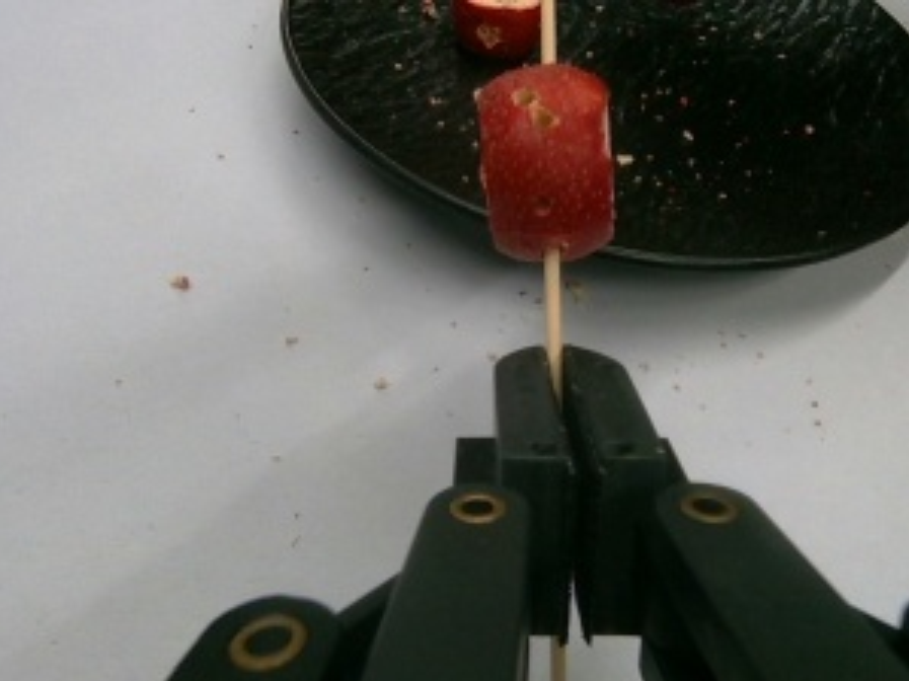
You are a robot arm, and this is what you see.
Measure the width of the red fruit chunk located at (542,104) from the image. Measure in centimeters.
1.7 cm
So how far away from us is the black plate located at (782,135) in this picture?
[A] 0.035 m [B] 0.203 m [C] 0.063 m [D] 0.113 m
[B]
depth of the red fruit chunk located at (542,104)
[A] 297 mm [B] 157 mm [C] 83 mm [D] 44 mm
[C]
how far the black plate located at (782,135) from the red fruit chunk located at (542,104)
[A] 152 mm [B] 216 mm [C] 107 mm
[A]
